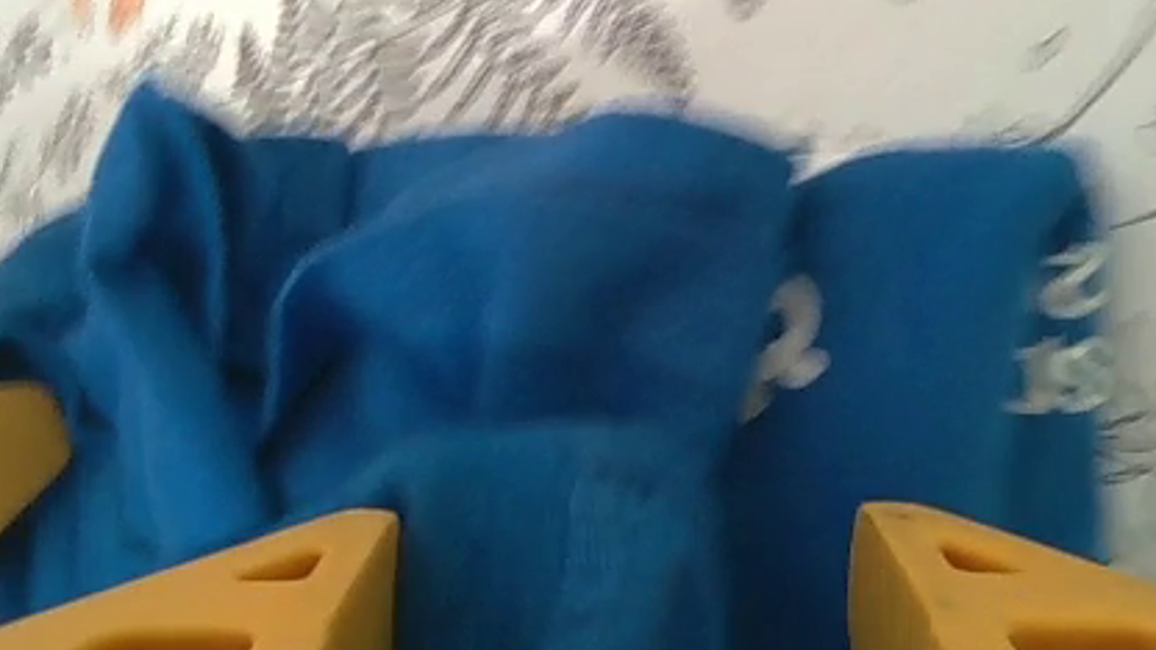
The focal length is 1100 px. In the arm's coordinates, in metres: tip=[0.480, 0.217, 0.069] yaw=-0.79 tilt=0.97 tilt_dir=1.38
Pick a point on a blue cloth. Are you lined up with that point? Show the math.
Blue cloth: pixel (493, 337)
Where the gripper would land if it went straight down: (629, 566)
Gap right in the picture ≈ -0.022 m
Gap up in the picture ≈ 0.022 m
Picture right, in the arm's axes = (cos(yaw), sin(yaw)) = (cos(-0.79), sin(-0.79)) = (0.704, -0.710)
Picture up, in the arm's axes = (-sin(yaw), cos(yaw)) = (0.710, 0.704)
Move = gap right × picture right + gap up × picture up = -0.022 × (0.704, -0.710) + 0.022 × (0.710, 0.704) = (0.000, 0.031) m
New position = tip + move = (0.480, 0.217) + (0.000, 0.031) = (0.480, 0.248) m
Length of the move = √(0.000² + 0.031²) = 0.031 m
Lined up (within 0.02 m)? 0.031 ≥ 0.02, so no
